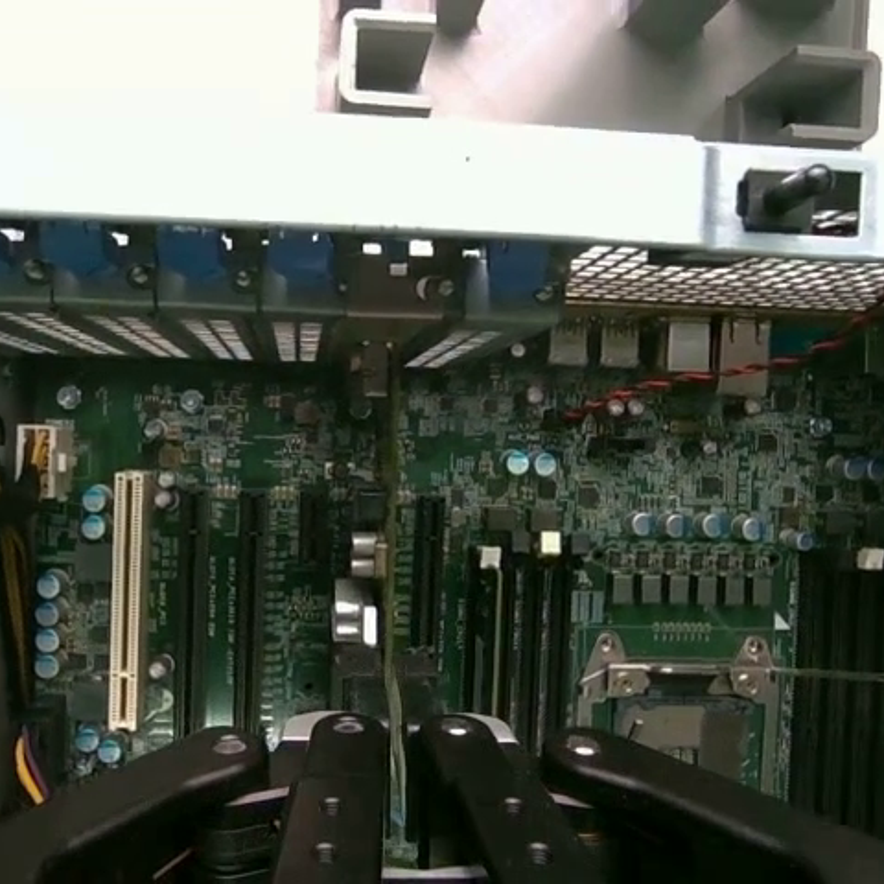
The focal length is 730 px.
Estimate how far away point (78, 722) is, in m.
0.25
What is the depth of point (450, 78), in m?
0.27
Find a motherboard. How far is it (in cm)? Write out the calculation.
Location: (518, 544)
Endpoints: (36, 543), (804, 561)
Size in the image = √((804 − 36)² + (561 − 543)²) = 768 px
True size ≈ 27.8 cm
Distance = focal length × true size / size in the image = 730 × 27.8 / 768 = 26.4 cm
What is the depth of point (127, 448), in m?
0.25
